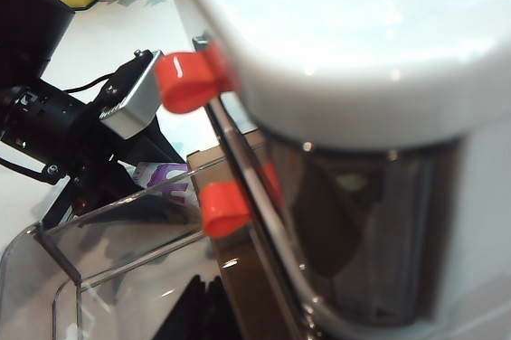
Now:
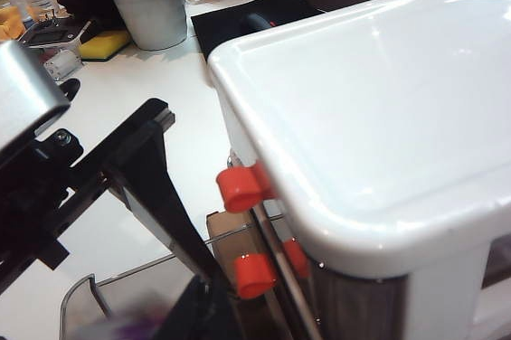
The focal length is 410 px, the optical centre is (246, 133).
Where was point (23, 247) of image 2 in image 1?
moved
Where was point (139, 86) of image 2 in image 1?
[122, 32]
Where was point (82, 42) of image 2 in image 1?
out of view
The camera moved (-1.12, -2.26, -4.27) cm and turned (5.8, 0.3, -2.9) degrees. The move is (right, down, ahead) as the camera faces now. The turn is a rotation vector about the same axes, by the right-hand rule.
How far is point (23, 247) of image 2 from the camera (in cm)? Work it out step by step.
Match in image 1: it moved, so can't triangulate
Estimated depth ~ 18.3 cm
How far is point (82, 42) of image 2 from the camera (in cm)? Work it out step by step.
Match in image 1: out of view, so can't triangulate
Estimated depth ~ 92.1 cm
